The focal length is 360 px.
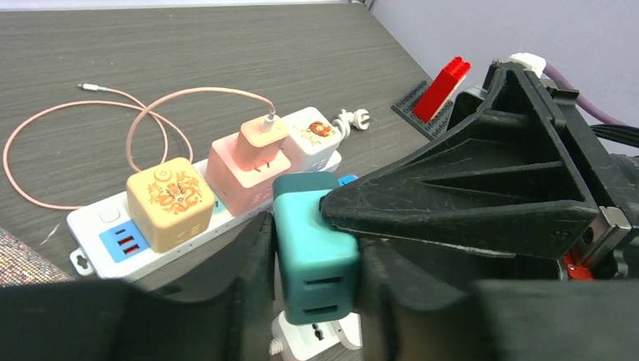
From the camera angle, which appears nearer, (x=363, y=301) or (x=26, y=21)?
(x=363, y=301)

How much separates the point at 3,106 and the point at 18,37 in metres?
0.12

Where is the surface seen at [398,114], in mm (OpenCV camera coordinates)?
(137, -114, 627)

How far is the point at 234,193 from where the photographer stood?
0.35 metres

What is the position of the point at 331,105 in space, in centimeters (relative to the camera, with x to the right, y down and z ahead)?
(2.0, -11.9, 58.0)

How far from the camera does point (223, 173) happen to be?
35.0 centimetres

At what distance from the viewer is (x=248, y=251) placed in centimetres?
10.5

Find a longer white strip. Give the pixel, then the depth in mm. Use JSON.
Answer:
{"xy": [96, 225], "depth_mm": 325}

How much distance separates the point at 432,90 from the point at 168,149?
1.343ft

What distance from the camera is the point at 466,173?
0.404 ft

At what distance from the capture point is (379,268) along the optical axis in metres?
0.09

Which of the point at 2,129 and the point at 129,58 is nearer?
the point at 2,129

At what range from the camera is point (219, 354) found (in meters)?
0.06

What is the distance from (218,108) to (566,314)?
1.641ft

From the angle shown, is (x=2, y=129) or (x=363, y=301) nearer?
(x=363, y=301)

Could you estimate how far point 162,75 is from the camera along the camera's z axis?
19.44 inches

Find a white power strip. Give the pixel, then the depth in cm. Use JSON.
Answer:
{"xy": [315, 337], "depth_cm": 33.4}

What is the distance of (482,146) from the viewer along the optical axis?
143mm

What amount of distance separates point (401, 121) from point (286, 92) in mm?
202
